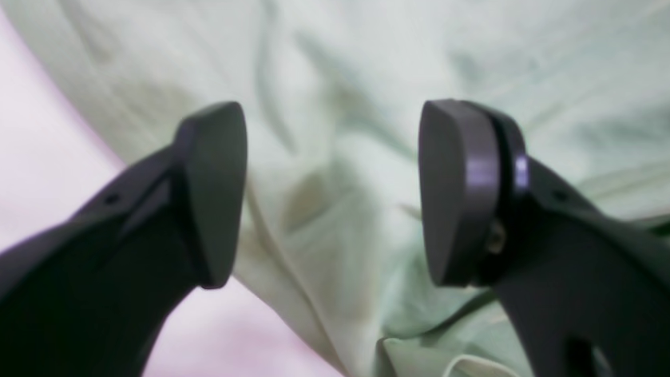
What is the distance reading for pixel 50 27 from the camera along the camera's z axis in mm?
214

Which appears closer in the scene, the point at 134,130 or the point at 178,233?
the point at 178,233

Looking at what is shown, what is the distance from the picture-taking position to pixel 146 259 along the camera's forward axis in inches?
3.18

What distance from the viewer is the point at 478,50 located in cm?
18.0

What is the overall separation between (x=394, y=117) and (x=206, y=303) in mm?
128

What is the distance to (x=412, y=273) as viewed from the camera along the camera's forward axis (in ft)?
0.625

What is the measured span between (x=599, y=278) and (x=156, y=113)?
0.634 ft

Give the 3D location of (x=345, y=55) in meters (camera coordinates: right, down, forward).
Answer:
(0.005, -0.058, 0.184)

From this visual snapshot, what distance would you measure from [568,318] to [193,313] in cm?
18.6

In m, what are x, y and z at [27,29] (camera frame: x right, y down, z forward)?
(-0.157, -0.081, 0.218)

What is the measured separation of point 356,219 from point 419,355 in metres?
0.064

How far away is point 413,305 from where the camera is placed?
7.59 inches

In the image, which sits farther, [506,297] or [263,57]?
[263,57]

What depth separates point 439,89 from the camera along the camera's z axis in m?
0.183

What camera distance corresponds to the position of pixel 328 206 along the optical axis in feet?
0.639

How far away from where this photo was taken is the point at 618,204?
6.77 inches

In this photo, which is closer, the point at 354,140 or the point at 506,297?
the point at 506,297

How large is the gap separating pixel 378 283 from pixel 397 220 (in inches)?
1.13

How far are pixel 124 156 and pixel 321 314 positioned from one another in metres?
0.123

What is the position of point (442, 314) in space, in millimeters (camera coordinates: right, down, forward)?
(46, 54, 192)

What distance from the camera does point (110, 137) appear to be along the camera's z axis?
21.9 cm
